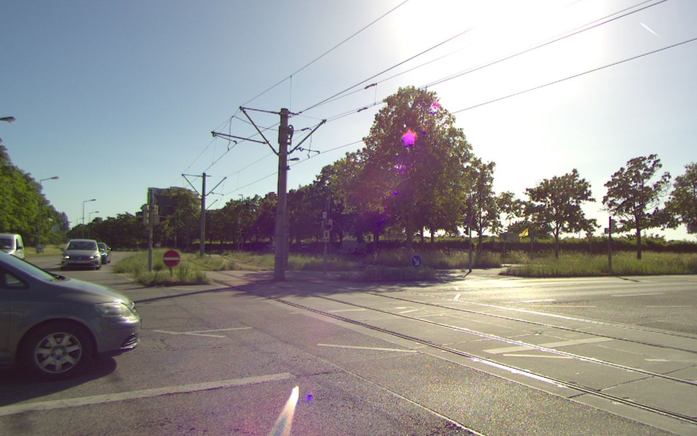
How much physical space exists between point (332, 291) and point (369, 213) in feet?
134

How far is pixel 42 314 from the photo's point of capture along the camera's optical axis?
5.04 m

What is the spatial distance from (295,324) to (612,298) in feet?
35.0

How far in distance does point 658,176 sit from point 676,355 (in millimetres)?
48100

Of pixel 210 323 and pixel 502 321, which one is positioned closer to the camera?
pixel 210 323

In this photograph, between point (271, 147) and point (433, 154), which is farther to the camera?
point (433, 154)

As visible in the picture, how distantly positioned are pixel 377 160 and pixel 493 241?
26598mm

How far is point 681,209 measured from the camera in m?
44.0

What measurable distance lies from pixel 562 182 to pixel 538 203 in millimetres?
2942

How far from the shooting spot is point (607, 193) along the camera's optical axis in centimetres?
4855

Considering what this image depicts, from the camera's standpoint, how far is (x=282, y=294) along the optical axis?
1313 cm

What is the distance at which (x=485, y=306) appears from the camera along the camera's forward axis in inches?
448

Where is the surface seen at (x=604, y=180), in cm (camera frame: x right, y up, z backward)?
(2822, 401, -5043)

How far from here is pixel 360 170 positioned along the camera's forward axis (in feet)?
109

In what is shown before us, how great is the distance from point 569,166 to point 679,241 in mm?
29385

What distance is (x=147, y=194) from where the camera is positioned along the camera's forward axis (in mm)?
20903

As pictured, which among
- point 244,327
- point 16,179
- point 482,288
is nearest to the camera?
point 244,327

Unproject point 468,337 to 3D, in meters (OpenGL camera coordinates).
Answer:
(1.98, -1.89, -7.47)

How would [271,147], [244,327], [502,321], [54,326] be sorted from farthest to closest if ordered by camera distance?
[271,147]
[502,321]
[244,327]
[54,326]

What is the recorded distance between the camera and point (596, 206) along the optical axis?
51.4 meters

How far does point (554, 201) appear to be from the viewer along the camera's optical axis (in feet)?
151

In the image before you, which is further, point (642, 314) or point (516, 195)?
point (516, 195)

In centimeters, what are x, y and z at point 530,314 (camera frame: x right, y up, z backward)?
(415, -211, -1033)
